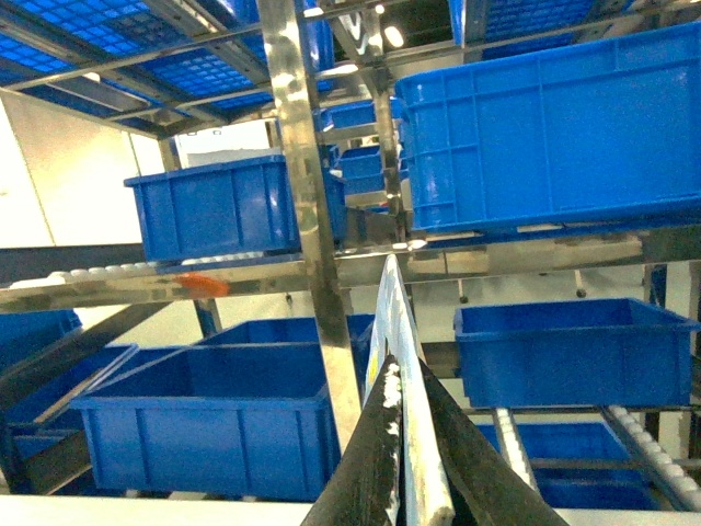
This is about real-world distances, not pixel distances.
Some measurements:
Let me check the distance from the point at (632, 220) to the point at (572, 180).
roughly 84mm
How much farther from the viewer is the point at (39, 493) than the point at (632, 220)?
roughly 365mm
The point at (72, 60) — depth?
roughly 780mm
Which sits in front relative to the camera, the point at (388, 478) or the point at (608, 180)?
the point at (388, 478)
